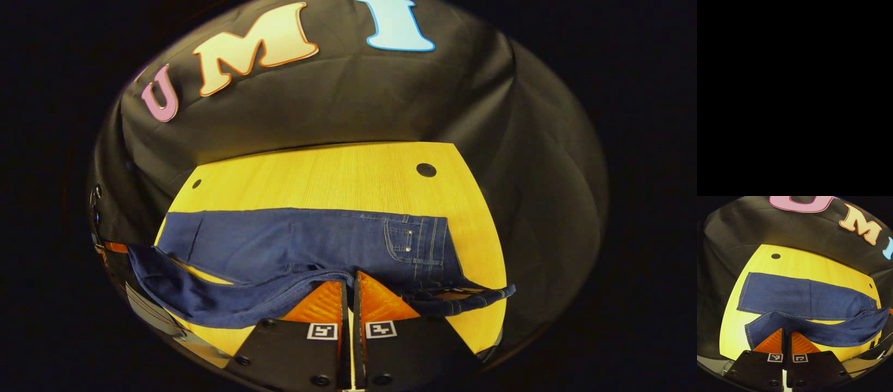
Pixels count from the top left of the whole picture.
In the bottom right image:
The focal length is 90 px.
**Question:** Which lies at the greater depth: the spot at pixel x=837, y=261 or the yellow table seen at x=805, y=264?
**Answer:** the spot at pixel x=837, y=261

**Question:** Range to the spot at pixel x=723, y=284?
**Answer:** 53.3 centimeters

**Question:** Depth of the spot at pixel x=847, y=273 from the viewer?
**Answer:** 55.6 centimeters

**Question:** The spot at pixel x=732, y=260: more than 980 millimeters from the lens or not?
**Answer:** no

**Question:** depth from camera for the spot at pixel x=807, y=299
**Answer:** 36.3 centimeters

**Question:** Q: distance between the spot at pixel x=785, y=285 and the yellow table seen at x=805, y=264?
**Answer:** 21.4 centimeters

